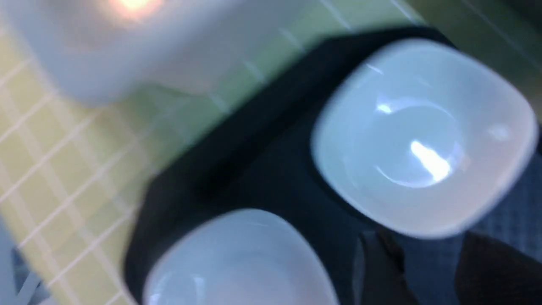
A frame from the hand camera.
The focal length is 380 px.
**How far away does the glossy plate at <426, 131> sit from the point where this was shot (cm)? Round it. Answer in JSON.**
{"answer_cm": 26}

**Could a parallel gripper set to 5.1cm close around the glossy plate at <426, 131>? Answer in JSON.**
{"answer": false}

